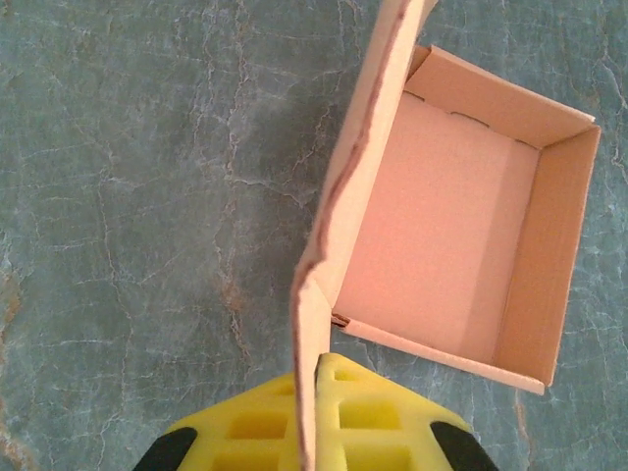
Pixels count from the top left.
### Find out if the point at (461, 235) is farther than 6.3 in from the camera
yes

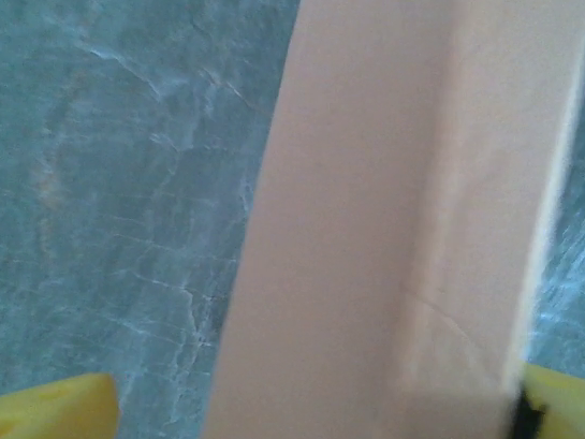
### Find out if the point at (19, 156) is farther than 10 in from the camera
no

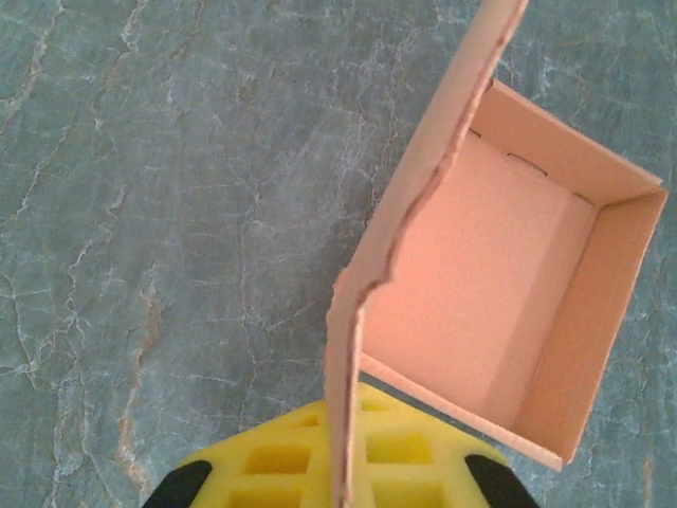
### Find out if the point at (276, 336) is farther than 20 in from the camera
no

